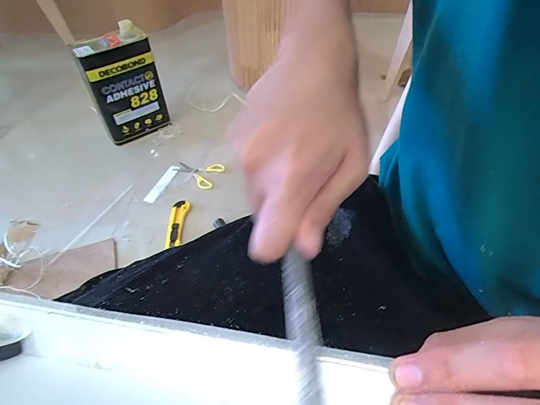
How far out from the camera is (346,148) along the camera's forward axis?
0.585 feet

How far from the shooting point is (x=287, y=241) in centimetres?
17.1

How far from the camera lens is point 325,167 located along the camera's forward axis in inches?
6.91

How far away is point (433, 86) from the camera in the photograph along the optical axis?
9.60 inches

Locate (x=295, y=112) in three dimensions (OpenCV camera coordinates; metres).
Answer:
(0.014, -0.049, 0.184)

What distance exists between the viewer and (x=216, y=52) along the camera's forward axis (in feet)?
4.597

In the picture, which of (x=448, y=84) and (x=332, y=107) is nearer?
(x=332, y=107)

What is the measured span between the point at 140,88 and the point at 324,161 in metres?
0.801

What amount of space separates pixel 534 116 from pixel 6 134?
119.3 centimetres

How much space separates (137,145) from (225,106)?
286mm

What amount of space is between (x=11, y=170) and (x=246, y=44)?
0.774 meters

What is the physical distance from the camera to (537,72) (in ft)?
0.572

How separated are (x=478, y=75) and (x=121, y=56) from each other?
79.6 cm

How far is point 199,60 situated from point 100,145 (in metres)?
0.513

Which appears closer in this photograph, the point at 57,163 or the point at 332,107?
the point at 332,107

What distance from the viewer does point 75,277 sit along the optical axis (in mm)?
621

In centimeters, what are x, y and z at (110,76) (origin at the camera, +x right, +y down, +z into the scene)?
(-37.3, -29.4, 78.9)

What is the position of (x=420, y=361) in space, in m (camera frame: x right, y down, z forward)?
(0.060, 0.063, 0.134)

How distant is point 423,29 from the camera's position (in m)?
0.259

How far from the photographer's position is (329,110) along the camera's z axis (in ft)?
0.590

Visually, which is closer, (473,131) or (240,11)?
(473,131)

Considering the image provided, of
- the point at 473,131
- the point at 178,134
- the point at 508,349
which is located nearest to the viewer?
the point at 508,349

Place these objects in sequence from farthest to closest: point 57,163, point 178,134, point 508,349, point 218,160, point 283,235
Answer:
point 57,163
point 178,134
point 218,160
point 283,235
point 508,349
